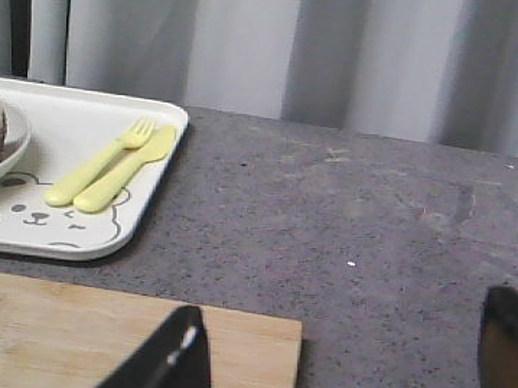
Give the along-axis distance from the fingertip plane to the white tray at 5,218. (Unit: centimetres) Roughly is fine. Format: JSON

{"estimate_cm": 35}

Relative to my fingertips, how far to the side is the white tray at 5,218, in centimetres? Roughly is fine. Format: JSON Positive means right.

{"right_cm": -23}

